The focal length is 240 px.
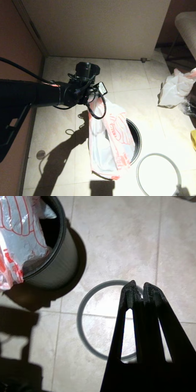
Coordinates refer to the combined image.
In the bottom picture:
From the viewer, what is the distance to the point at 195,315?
0.72 meters

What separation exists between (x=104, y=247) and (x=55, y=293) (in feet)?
0.73

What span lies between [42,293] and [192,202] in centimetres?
58.8

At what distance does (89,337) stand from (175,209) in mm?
511

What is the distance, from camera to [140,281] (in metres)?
0.77

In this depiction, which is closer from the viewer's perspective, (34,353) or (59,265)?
(59,265)

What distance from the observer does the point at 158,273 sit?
0.76 metres

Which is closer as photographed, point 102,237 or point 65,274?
point 65,274

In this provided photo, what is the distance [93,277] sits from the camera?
0.79 m

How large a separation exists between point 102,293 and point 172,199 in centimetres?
39.7

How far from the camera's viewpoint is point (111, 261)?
788 millimetres

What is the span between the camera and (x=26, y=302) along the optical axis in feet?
2.67

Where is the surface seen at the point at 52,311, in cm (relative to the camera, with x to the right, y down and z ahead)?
(-14.8, 5.8, 79.5)

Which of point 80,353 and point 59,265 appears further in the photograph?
point 80,353

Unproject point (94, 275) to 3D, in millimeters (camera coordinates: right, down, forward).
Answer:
(-11, -59, 790)

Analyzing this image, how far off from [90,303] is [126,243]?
23.3 centimetres

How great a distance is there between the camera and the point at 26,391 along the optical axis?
2.248 ft

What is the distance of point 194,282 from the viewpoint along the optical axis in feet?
2.41

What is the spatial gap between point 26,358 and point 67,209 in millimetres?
522

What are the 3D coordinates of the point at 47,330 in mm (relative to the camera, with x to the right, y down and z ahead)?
(-163, 120, 787)

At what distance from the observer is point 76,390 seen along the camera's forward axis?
0.74 meters
